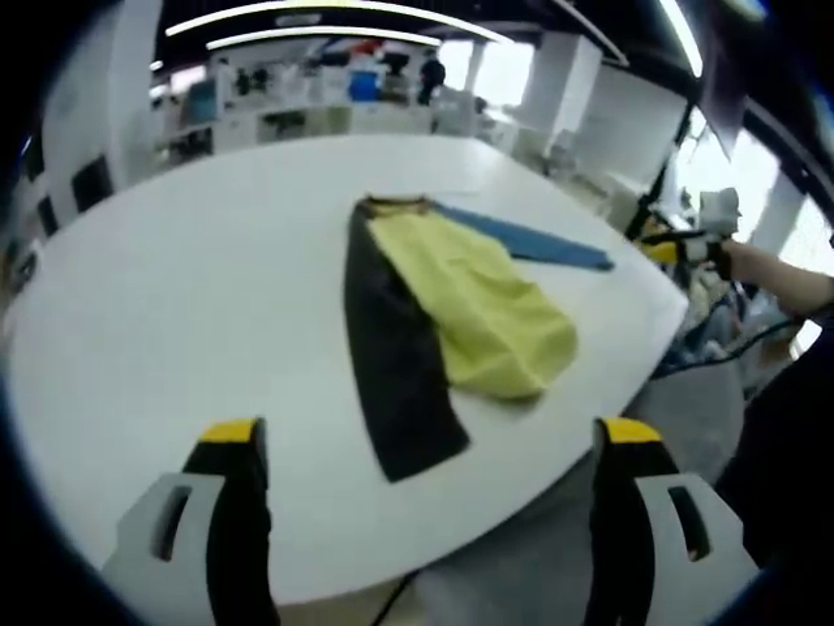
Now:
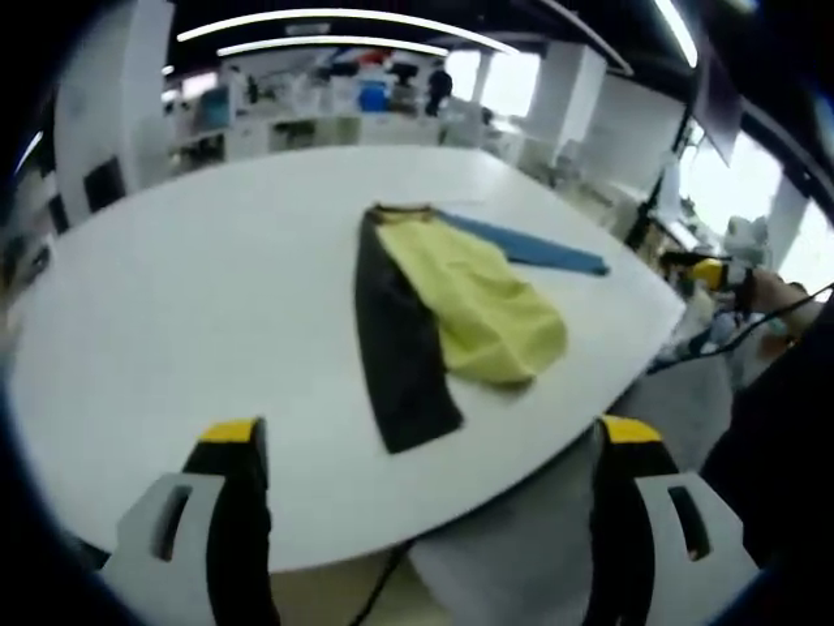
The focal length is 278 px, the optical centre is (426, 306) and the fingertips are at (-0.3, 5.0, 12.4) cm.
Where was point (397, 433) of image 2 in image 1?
[396, 459]
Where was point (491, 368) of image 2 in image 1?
[499, 382]
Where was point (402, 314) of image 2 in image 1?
[396, 320]
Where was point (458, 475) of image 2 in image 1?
[464, 501]
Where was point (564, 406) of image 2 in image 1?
[574, 418]
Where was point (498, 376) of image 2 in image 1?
[507, 391]
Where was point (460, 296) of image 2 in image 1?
[463, 300]
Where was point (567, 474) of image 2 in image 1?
[577, 488]
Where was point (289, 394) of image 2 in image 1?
[283, 398]
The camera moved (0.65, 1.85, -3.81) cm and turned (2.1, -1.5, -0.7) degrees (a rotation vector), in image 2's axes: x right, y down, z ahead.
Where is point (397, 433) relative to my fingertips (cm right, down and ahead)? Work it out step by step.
In image 1: (396, 459)
Lens distortion: too large to triangulate
Depth by eye ≈ 25.8 cm
Right of the camera ≈ -3.0 cm
Down from the camera ≈ 12.8 cm
Offset = (right, down, depth) - fingertips = (-3.0, 12.8, 25.8) - (-0.3, 5.0, 12.4) = (-2.7, 7.8, 13.4) cm
If I closed now, would that point be between the fingertips? no
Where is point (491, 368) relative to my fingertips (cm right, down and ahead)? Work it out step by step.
In image 1: (499, 382)
Lens distortion: small
Without the rotation = (499, 382) rotated by (-2.1, 1.5, 0.7) degrees = (507, 395)
Shift in y = 395 - 368 = 27 px
Pixels from centre = 395 - 306 = 89 px
Depth = (focal length × move down - pixels from centre × move ahead) / shift = (278 × 1.85 - 89 × (-3.81)) / 27 = (514.3 - (-339.09)) / 27 = 853.39 / 27 = 31.6 cm
Right of the camera ≈ 7.7 cm
Down from the camera ≈ 7.3 cm
Offset = (right, down, depth) - fingertips = (7.7, 7.3, 31.6) - (-0.3, 5.0, 12.4) = (8.0, 2.3, 19.2) cm
If I closed now, would that point be between the fingertips? no
